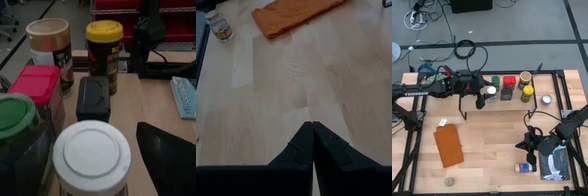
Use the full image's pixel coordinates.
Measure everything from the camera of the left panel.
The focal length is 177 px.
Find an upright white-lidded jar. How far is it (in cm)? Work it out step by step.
Position in the image: (92, 155)
Edge pixels: (52, 158), (131, 158)
Size in the image = 131 - 52 = 79 px
Physical size ≈ 4.3 cm
Distance = focal length · physical size / size in the image = 177 · 4.3 / 79 = 9.6 cm
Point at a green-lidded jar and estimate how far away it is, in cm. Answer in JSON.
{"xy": [5, 116], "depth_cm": 12.2}
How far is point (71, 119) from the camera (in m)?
0.26
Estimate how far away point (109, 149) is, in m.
0.10
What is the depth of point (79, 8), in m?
3.87
